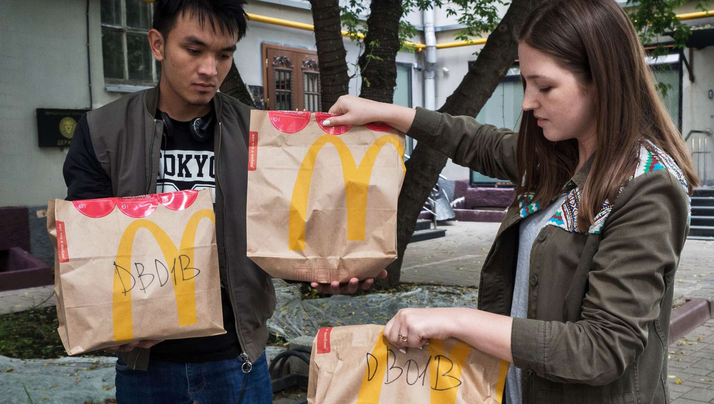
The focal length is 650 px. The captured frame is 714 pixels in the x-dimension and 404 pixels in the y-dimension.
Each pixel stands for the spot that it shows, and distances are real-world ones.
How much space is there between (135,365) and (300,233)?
25.7 inches

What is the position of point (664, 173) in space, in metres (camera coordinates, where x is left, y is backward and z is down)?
(-0.65, -1.37, -0.06)

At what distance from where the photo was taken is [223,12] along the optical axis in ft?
6.60

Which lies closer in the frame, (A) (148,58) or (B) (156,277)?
(B) (156,277)

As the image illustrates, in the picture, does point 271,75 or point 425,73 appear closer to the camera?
point 271,75

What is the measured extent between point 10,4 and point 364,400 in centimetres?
817

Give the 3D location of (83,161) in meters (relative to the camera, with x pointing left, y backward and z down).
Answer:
(0.78, -1.87, -0.12)

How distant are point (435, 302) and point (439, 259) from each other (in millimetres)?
3324

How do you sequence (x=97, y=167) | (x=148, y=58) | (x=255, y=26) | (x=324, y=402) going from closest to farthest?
(x=324, y=402) → (x=97, y=167) → (x=148, y=58) → (x=255, y=26)

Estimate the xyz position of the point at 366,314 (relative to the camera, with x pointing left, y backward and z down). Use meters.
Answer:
(-0.08, -5.53, 0.96)

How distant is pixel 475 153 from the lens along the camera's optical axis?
6.37ft

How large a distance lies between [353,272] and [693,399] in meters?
3.57

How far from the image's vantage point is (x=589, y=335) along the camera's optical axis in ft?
4.42

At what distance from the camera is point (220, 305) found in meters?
1.77

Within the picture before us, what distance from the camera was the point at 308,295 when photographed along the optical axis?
6109 mm

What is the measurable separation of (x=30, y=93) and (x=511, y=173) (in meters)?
7.85

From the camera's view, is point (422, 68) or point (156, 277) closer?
point (156, 277)

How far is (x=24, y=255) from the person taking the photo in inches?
305

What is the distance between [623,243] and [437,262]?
25.7 feet

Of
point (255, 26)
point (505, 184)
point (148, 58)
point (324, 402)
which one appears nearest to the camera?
point (324, 402)

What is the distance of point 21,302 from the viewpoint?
635 cm

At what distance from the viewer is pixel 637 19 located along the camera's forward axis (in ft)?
20.6

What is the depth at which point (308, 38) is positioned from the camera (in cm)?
1220
